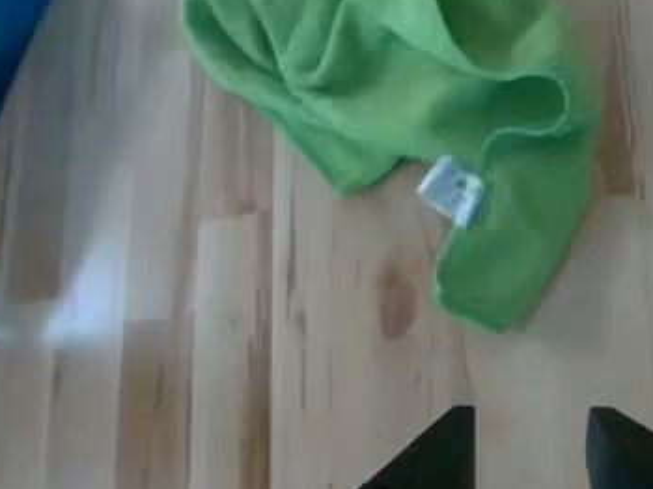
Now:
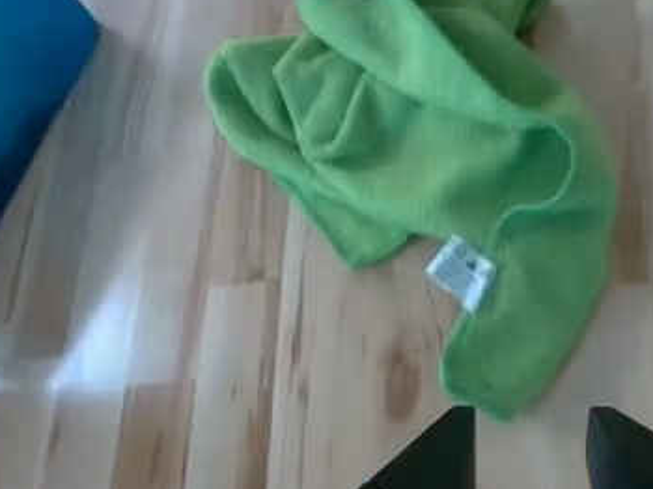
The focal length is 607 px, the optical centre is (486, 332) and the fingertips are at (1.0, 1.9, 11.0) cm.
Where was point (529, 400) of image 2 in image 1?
[519, 315]
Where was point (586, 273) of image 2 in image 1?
[572, 192]
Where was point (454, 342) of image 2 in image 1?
[446, 259]
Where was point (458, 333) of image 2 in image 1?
[449, 249]
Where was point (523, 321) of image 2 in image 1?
[513, 237]
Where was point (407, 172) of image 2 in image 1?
[392, 97]
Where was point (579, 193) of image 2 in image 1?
[562, 115]
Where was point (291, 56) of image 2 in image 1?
out of view
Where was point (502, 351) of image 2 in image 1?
[493, 266]
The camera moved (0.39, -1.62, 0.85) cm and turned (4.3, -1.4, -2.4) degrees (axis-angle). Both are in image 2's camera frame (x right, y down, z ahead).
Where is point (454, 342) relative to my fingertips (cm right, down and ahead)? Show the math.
In image 1: (446, 259)
Lens distortion: small
With the camera's turn undone = (446, 259) rotated by (-4.3, 1.4, 2.4) degrees = (463, 304)
Disparity in y = 304 − 342 = -38 px
Pixels from centre = 304 − 332 = -28 px
Depth = (focal length × move down − pixels from centre × move ahead) / disparity = (607 × (-1.62) − (-28) × 0.85) / (-38) = (-983.34 − (-23.8)) / (-38) = -959.54 / (-38) = 25.3 cm
Right of the camera = (x − centre x) × depth / focal length = (454 − 486) × 25.3 / 607 = -1.3 cm
Down from the camera = (y − centre y) × depth / focal length = (342 − 332) × 25.3 / 607 = 0.4 cm
Offset = (right, down, depth) − fingertips = (-1.3, 0.4, 25.3) − (1.0, 1.9, 11.0) = (-2.3, -1.5, 14.3) cm
Would the fingertips close on that exact spot? no
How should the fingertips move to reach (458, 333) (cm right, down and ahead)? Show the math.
In image 1: (449, 249)
Lens distortion: small
With the camera's turn undone = (449, 249) rotated by (-4.3, 1.4, 2.4) degrees = (467, 294)
Disparity in y = 294 − 333 = -39 px
Pixels from centre = 294 − 332 = -38 px
Depth = (focal length × move down − pixels from centre × move ahead) / disparity = (607 × (-1.62) − (-38) × 0.85) / (-39) = (-983.34 − (-32.3)) / (-39) = -951.04 / (-39) = 24.4 cm
Right of the camera = (x − centre x) × depth / focal length = (458 − 486) × 24.4 / 607 = -1.1 cm
Down from the camera = (y − centre y) × depth / focal length = (333 − 332) × 24.4 / 607 = 0.0 cm
Offset = (right, down, depth) − fingertips = (-1.1, 0.0, 24.4) − (1.0, 1.9, 11.0) = (-2.1, -1.9, 13.4) cm
Would the fingertips close on that exact spot? no
